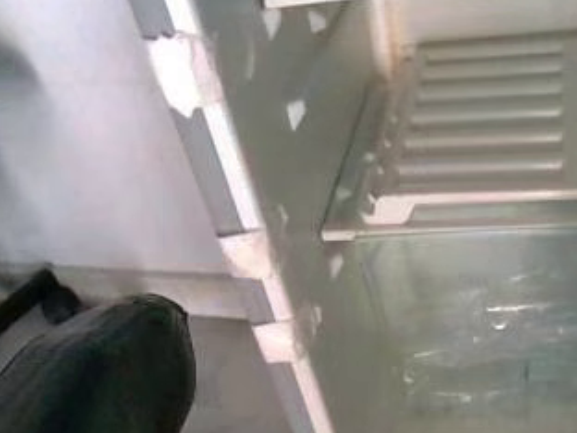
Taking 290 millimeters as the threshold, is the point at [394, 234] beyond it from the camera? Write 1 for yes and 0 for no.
1
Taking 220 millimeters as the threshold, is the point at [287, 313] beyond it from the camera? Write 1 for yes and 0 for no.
1
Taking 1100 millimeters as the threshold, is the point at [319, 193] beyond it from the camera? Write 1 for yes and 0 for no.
0
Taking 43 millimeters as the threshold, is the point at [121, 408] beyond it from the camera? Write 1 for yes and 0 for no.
1
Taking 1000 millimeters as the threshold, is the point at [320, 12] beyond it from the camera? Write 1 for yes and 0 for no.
0
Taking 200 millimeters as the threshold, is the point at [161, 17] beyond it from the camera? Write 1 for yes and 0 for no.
1
